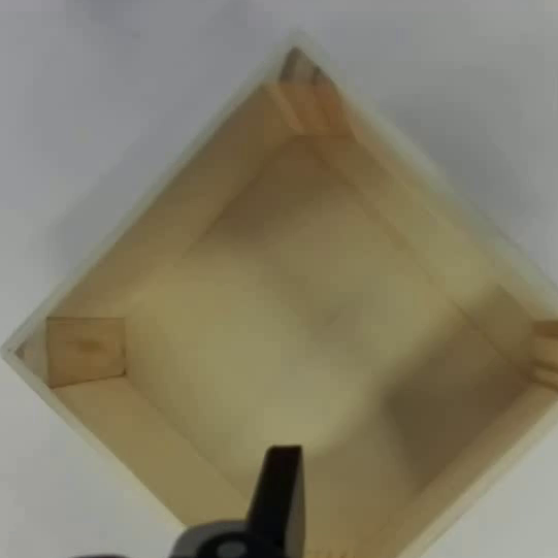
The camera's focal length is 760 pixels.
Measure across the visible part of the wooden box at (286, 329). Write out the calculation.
True size ≈ 12.9 cm
Edge pixels: (151, 194), (466, 509)
Apparent size = sqrt((466 - 151)^2 + (509 - 194)^2) = 445 px
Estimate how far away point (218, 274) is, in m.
0.274
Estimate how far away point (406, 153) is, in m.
0.222
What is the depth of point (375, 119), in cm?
22.1
